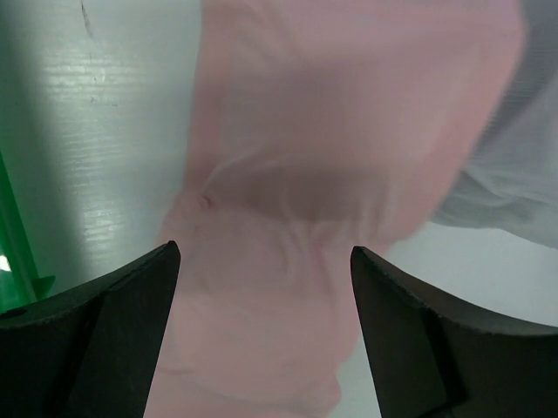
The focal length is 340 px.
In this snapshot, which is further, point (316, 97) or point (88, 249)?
point (316, 97)

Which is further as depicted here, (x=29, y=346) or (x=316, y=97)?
(x=316, y=97)

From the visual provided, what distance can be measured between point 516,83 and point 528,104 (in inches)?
1.05

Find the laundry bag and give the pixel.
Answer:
[513, 174]

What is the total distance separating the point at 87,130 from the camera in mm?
196

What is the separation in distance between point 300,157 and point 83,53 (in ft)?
0.476

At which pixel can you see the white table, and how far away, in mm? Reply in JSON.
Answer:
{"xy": [113, 112], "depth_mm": 198}

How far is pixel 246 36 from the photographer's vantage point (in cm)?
21.0

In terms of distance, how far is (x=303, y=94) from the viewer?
0.233 m

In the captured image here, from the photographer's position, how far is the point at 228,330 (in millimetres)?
267

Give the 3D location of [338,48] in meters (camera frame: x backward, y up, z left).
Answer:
(-0.232, 0.112, -0.042)

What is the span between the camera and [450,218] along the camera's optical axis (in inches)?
12.27

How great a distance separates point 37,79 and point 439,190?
0.981 feet

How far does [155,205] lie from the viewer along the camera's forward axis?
0.725ft

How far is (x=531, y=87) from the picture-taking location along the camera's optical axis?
0.301 metres

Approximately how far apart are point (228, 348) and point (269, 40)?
0.228 metres

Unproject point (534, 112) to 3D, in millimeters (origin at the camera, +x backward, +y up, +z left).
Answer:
(-306, 90, -234)

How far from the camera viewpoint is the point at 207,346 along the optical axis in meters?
0.265

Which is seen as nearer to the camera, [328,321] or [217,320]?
[217,320]

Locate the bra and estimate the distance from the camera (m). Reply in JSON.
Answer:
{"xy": [350, 131], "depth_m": 0.253}
